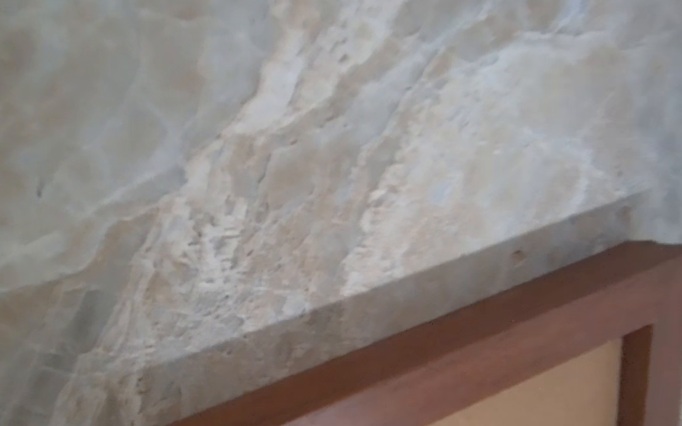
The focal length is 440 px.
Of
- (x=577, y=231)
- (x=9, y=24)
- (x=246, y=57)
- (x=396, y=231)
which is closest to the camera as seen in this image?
(x=9, y=24)

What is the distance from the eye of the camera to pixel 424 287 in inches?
4.43

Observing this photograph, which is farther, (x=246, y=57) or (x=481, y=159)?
(x=481, y=159)

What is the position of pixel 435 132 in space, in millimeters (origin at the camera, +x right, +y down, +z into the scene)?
(19, -15, 109)

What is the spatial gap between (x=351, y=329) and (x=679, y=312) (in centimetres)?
9.5

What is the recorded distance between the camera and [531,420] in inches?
5.04

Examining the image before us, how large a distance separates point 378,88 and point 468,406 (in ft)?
0.234

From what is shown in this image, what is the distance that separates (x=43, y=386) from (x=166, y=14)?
2.65 inches

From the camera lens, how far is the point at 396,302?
0.357ft

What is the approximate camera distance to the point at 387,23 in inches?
3.96

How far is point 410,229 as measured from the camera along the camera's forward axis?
0.109 meters

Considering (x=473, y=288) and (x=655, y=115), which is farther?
(x=655, y=115)

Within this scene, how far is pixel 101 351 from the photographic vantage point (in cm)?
7.4

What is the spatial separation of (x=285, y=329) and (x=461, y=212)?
5.1 centimetres

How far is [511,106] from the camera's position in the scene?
0.392 ft

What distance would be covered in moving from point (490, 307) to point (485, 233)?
0.057ft

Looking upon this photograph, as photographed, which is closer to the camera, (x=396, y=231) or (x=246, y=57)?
(x=246, y=57)

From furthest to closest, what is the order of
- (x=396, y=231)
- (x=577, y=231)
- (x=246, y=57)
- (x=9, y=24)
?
(x=577, y=231) > (x=396, y=231) > (x=246, y=57) > (x=9, y=24)

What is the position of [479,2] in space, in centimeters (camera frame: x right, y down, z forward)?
(2.7, -4.0, 11.2)

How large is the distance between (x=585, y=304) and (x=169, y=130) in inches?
4.16

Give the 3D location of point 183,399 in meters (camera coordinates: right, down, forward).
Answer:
(-0.033, 0.037, 0.083)

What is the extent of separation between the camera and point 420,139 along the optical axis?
4.23 inches

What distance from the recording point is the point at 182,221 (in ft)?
0.265
